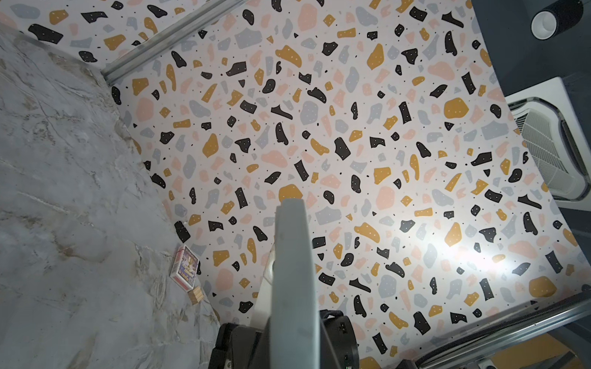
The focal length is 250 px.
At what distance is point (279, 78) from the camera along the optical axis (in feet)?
2.268

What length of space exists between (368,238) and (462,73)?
48.8 cm

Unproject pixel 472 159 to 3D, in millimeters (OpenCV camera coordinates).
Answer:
(488, -63, 706)

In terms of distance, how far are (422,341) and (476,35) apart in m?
0.787

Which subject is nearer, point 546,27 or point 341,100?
point 341,100

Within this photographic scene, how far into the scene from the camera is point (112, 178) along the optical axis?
1.682ft

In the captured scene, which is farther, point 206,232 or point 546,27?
point 546,27

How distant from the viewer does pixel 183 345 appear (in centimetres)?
49.9

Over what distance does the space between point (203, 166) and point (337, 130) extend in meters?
0.387

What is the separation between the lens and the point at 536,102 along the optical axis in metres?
1.925

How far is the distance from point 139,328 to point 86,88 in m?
0.493

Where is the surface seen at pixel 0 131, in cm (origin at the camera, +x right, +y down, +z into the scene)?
(-42.2, -7.2, 35.5)

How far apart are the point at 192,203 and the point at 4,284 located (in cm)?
43.2

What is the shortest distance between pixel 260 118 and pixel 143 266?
0.433 meters

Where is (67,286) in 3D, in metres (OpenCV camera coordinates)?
(-0.322, 0.134, 0.348)

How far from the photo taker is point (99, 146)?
0.517 meters

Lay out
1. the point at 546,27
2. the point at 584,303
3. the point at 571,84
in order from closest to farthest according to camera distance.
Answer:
the point at 584,303 → the point at 546,27 → the point at 571,84

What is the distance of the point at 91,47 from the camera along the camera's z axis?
590 millimetres

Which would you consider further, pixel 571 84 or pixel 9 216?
pixel 571 84

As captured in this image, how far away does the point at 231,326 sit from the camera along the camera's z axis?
236mm

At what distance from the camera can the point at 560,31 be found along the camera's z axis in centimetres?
152.8

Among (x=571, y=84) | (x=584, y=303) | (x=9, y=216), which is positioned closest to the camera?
(x=9, y=216)

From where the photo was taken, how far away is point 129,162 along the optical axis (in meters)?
0.584
